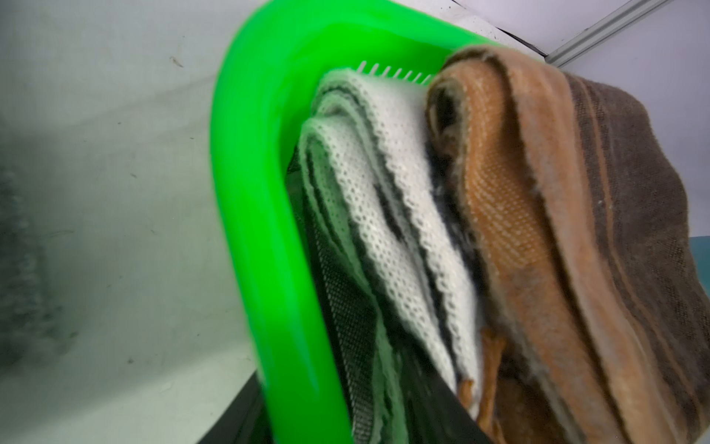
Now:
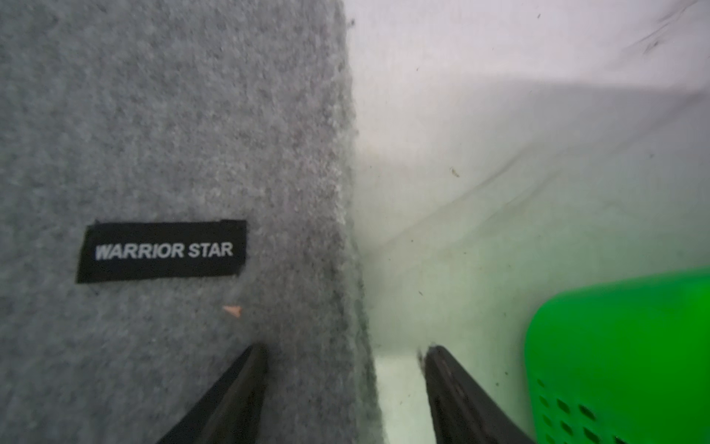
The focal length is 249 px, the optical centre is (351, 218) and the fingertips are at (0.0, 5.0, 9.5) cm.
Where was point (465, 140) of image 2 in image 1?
[189, 34]
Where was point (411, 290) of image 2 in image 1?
[119, 172]
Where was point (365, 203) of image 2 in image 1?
[40, 78]
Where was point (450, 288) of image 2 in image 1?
[173, 170]
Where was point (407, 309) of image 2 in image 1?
[115, 191]
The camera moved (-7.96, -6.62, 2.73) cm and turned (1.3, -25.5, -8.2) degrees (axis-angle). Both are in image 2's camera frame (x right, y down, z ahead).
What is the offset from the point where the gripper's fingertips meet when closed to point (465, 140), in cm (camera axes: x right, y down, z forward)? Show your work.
Match in image 1: (189, 34)
Lens distortion: small
With the camera's turn undone = (189, 34) rotated by (-1.3, 25.5, 8.2) degrees = (341, 56)
Shift in x = 341 - 465 = -124 px
Pixels from centre = 341 - 351 = -10 px
Depth = (focal length * move right - pixels from centre * move ahead) / shift = (249 * (-7.96) - (-10) * 2.73) / (-124) = (-1982.04 - (-27.3)) / (-124) = -1954.74 / (-124) = 15.8 cm
Right of the camera ≈ 7.2 cm
Down from the camera ≈ -4.6 cm
Offset = (right, down, depth) - fingertips = (7.2, -4.6, 15.8) - (0.0, 5.0, 9.5) = (7.2, -9.6, 6.3) cm
Would closing now pinch that exact spot? no
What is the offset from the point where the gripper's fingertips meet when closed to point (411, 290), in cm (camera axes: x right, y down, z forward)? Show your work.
Match in image 1: (119, 172)
Lens distortion: small
With the camera's turn undone = (119, 172) rotated by (-1.3, 25.5, 8.2) degrees = (279, 169)
Shift in x = 279 - 411 = -132 px
Pixels from centre = 279 - 351 = -72 px
Depth = (focal length * move right - pixels from centre * move ahead) / shift = (249 * (-7.96) - (-72) * 2.73) / (-132) = (-1982.04 - (-196.56)) / (-132) = -1785.48 / (-132) = 13.5 cm
Right of the camera ≈ 3.3 cm
Down from the camera ≈ 3.7 cm
Offset = (right, down, depth) - fingertips = (3.3, 3.7, 13.5) - (0.0, 5.0, 9.5) = (3.3, -1.3, 4.0) cm
Would closing now pinch that exact spot? no
